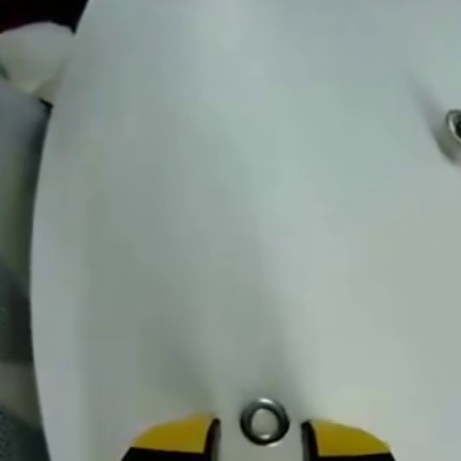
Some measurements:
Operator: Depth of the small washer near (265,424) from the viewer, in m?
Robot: 0.119
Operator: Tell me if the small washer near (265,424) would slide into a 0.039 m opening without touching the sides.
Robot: Yes.
